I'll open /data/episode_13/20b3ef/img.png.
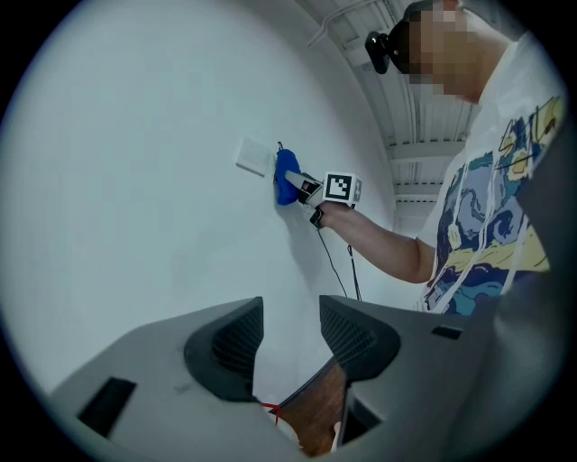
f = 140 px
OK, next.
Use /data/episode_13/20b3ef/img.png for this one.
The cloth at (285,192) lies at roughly 14.5 inches from the camera.
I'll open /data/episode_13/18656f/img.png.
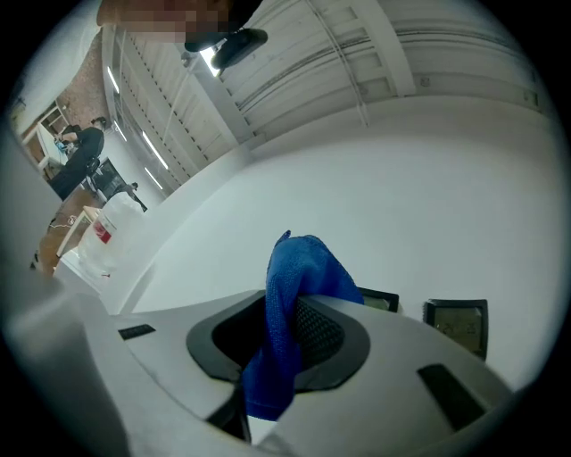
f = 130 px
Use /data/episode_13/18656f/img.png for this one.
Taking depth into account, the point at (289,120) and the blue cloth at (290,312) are 74.6 inches apart.
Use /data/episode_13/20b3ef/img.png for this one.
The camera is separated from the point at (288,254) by 17.3 inches.
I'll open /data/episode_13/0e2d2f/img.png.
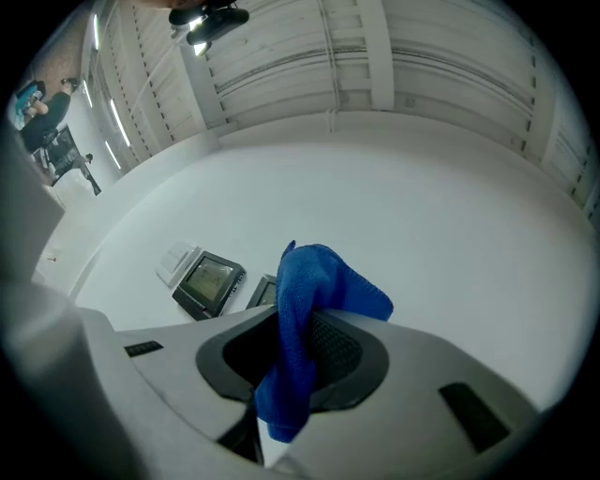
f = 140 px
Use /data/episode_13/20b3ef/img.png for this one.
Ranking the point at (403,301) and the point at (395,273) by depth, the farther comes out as the point at (403,301).
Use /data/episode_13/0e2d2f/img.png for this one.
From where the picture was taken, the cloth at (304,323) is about 3.7 inches away.
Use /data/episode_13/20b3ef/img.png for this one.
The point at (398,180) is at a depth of 138.9 inches.
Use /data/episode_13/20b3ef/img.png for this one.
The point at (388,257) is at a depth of 10.8 inches.
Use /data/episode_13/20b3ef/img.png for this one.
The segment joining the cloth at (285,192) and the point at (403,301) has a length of 128.9 inches.
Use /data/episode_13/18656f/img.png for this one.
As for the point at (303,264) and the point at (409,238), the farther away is the point at (409,238).
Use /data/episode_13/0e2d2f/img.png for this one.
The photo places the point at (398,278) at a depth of 5.3 inches.
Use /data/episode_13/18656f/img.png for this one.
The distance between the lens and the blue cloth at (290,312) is 3.7 inches.
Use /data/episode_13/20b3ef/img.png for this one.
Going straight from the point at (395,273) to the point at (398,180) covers 192.9 inches.
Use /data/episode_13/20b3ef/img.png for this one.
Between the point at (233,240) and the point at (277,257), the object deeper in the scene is the point at (277,257).
